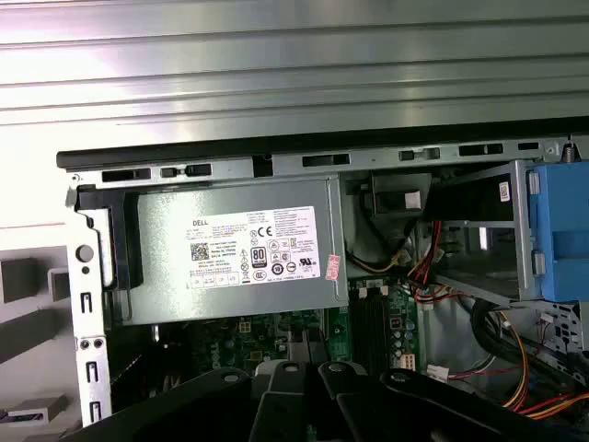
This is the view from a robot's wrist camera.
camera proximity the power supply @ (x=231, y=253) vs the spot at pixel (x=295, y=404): The spot at pixel (x=295, y=404).
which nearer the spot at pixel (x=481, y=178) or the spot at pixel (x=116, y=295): The spot at pixel (x=116, y=295).
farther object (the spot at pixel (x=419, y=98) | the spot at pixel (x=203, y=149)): The spot at pixel (x=419, y=98).
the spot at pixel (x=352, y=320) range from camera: 14.2 inches.
